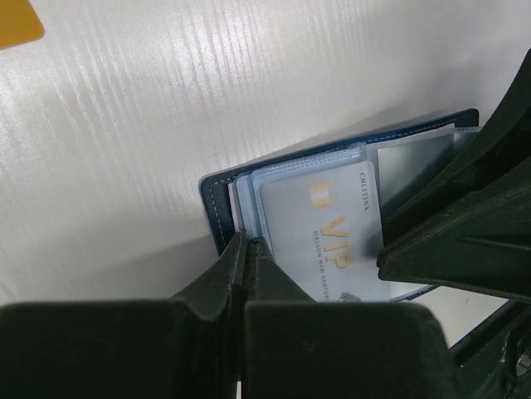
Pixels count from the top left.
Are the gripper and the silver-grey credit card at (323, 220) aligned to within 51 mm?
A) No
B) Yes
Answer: B) Yes
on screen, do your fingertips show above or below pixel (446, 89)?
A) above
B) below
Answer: B) below
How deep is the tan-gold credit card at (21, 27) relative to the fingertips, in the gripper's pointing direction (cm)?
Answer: 2.7 cm
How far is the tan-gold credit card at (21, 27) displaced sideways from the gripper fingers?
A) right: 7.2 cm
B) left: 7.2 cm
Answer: B) left: 7.2 cm
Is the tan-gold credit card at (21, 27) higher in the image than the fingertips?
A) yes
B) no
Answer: A) yes
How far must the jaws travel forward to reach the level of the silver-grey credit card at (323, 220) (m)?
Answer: 0.009 m
